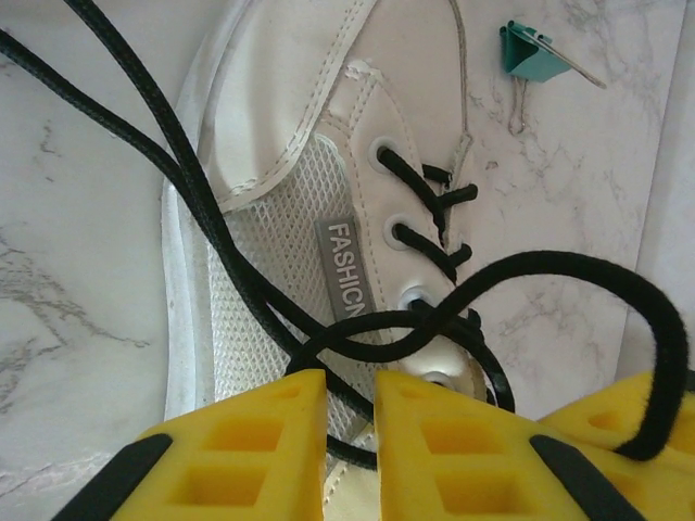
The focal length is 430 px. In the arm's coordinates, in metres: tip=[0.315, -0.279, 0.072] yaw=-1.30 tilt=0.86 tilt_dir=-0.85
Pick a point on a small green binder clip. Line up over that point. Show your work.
Small green binder clip: at (532, 49)
Spot straight below the gripper: (350, 391)
Offset right in the image ≈ 0.182 m
Offset up in the image ≈ 0.119 m
Image right, in the arm's axes = (cos(yaw), sin(yaw)) = (cos(-1.30), sin(-1.30)) = (0.267, -0.964)
Image up, in the arm's axes = (-sin(yaw), cos(yaw)) = (0.964, 0.267)
Move = offset right · image right + offset up · image up = 0.182 · (0.267, -0.964) + 0.119 · (0.964, 0.267) = (0.163, -0.144) m
New position = tip + move = (0.315, -0.279) + (0.163, -0.144) = (0.478, -0.423) m
Distance to move = √(0.163² + (-0.144)²) = 0.217 m
Lined up before the move (within 0.02 m)? 0.217 ≥ 0.02, so no
